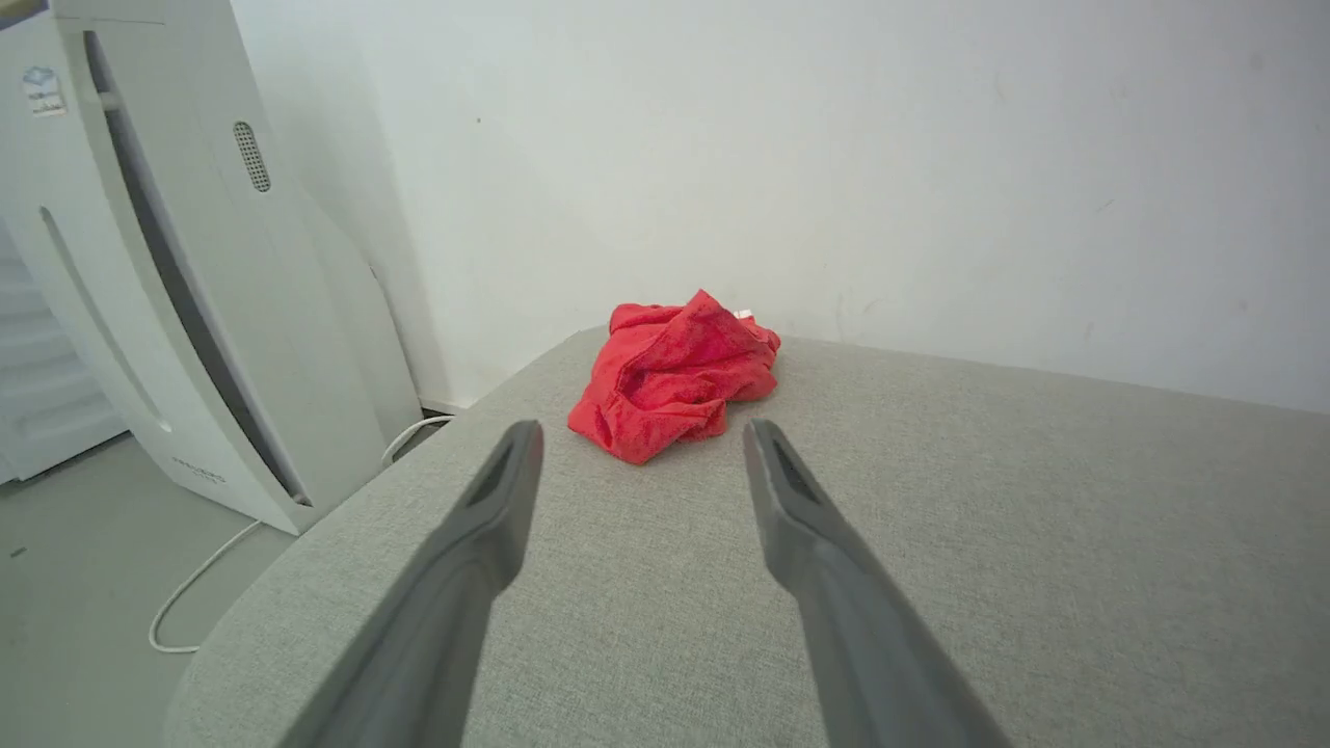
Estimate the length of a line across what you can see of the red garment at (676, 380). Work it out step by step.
Real size ~ 12.4 cm
Endpoints: (630, 462), (719, 304)
Size in the image = sqrt((719 - 630)**2 + (462 - 304)**2) = 181 px
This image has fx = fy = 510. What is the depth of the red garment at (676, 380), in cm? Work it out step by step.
Depth = focal length * real size / size in the image = 510 * 12.4 / 181 = 34.9 cm
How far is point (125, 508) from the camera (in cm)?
95.2
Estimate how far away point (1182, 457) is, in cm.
30.9
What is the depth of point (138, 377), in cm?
73.1
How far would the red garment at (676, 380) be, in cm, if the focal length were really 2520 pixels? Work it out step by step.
Depth = focal length * real size / size in the image = 2520 * 12.4 / 181 = 172.6 cm
